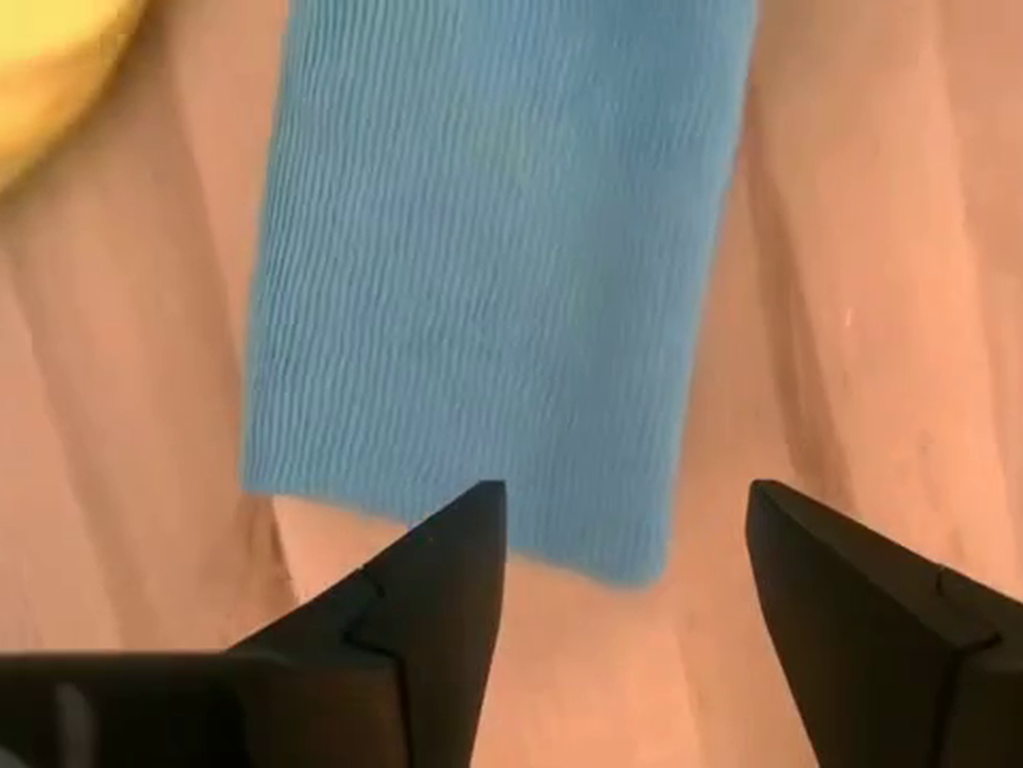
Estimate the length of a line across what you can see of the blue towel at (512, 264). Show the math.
Actual span ~ 10.9 cm
Endpoints: (262, 226), (702, 294)
Span in pixels = sqrt((702 - 262)**2 + (294 - 226)**2) = 445 px
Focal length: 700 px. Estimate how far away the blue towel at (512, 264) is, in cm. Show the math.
Depth = focal length * actual span / span in pixels = 700 * 10.9 / 445 = 17.1 cm
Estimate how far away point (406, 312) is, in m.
0.171
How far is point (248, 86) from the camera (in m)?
0.164
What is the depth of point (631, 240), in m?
0.172
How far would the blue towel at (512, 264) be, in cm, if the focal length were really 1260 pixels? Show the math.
Depth = focal length * actual span / span in pixels = 1260 * 10.9 / 445 = 30.9 cm
